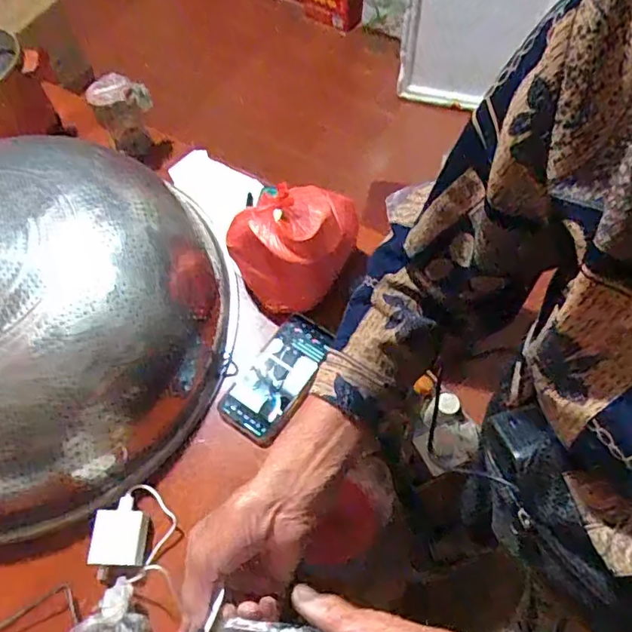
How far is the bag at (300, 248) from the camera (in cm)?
73.9
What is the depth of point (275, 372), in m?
0.72
